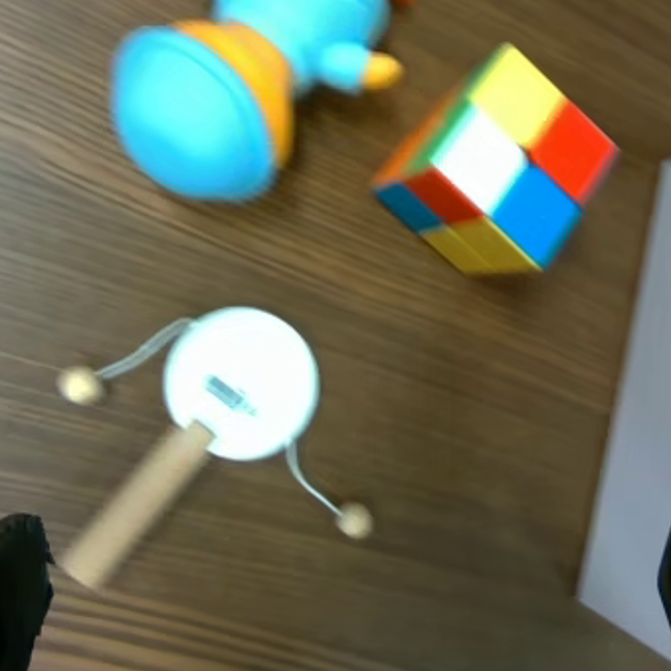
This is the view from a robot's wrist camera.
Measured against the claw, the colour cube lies right.
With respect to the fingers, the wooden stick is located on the left.
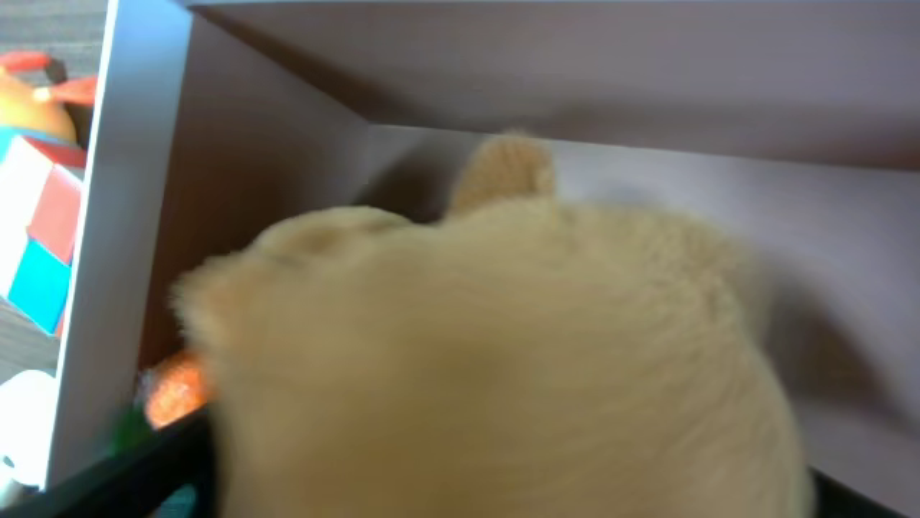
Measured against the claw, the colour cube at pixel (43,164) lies left.
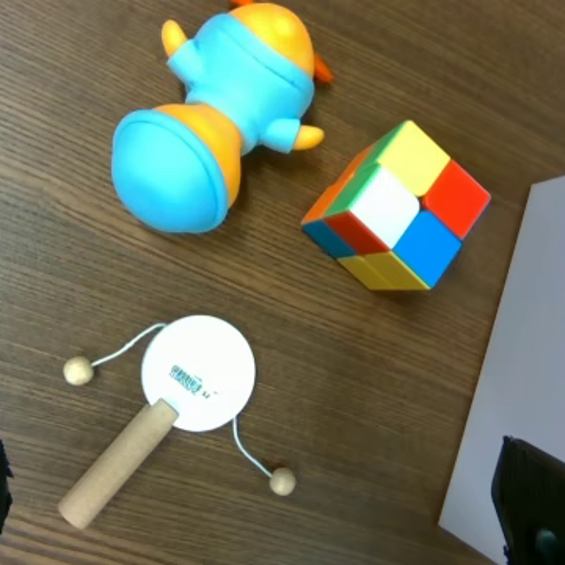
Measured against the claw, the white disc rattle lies left.
